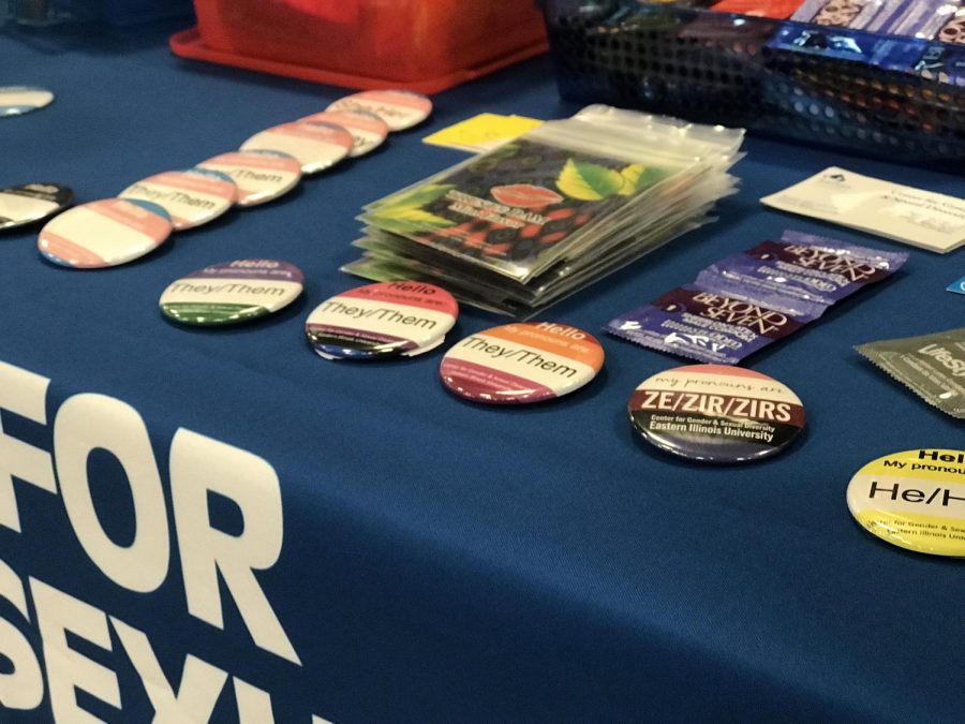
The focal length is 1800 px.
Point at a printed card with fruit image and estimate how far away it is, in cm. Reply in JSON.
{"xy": [515, 205], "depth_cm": 68.7}
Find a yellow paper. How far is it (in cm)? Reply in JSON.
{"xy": [483, 132], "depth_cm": 83.8}
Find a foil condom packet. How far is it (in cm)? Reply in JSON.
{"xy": [754, 298], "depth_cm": 64.7}
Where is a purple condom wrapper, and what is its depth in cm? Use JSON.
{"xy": [802, 268], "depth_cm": 66.7}
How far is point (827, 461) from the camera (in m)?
0.558
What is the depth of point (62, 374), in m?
0.627
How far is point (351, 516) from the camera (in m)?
0.558
